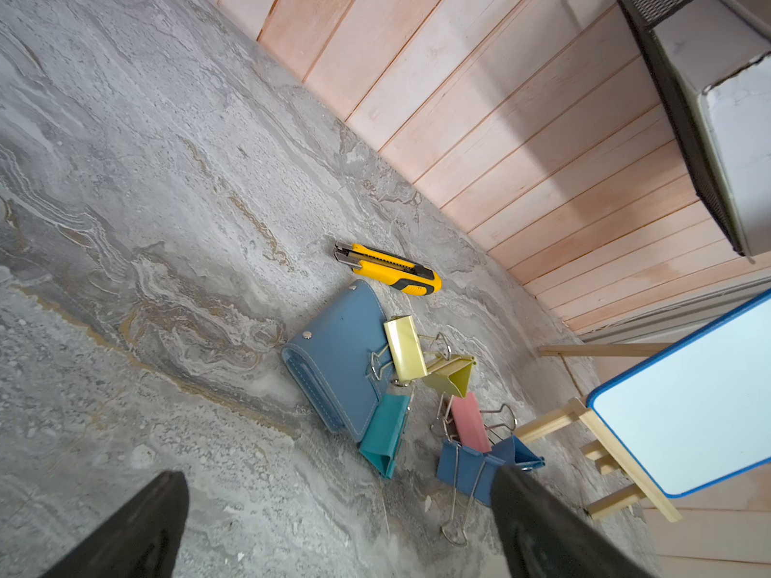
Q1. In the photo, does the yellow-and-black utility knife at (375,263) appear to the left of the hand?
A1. no

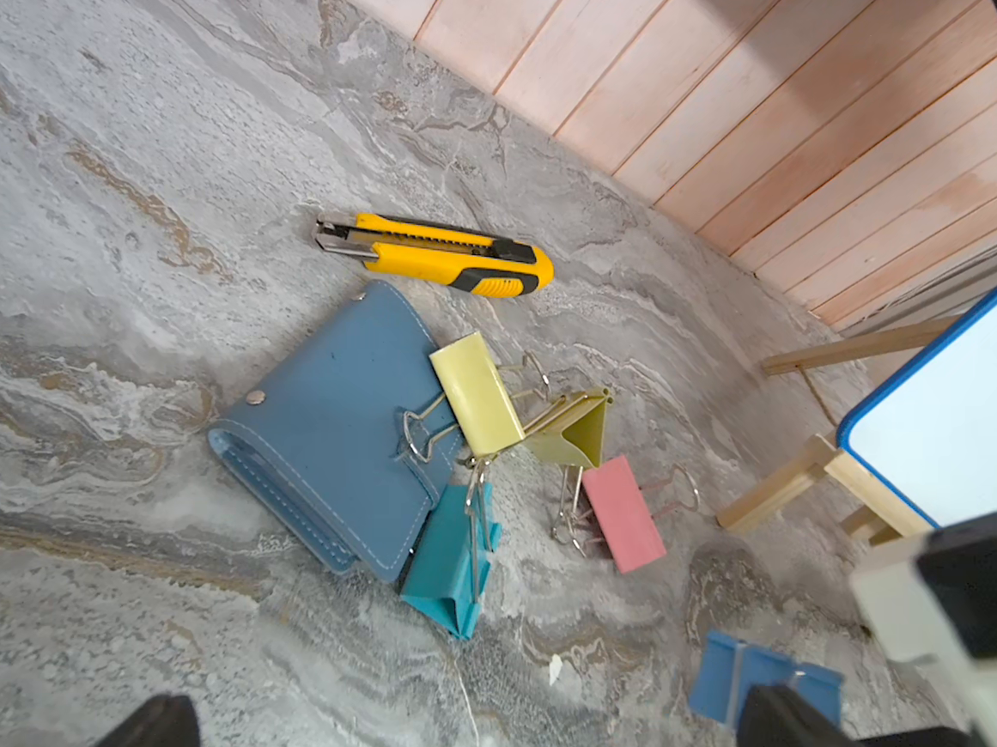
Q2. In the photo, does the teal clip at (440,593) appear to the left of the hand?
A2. yes

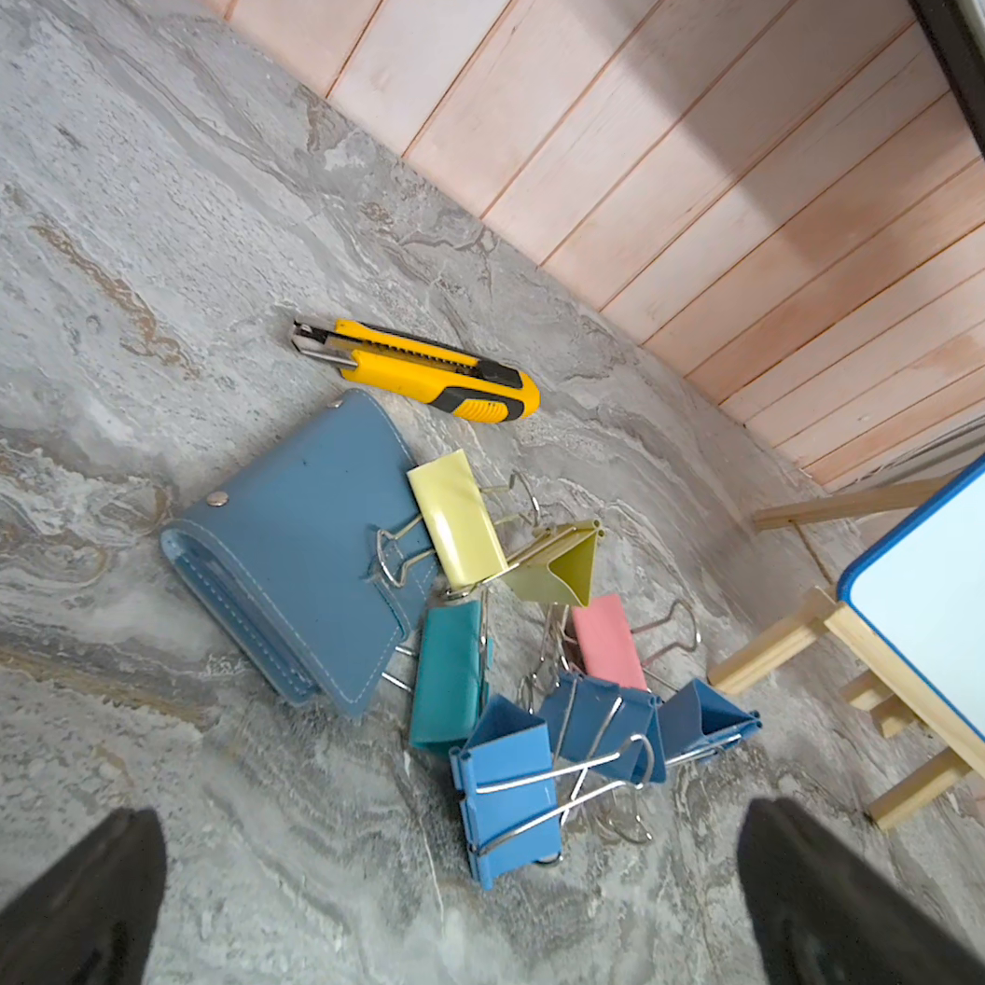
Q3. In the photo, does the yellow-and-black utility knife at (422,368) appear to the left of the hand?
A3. yes

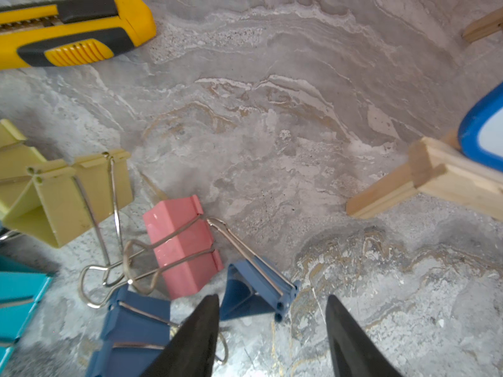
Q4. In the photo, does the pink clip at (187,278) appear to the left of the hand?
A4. yes

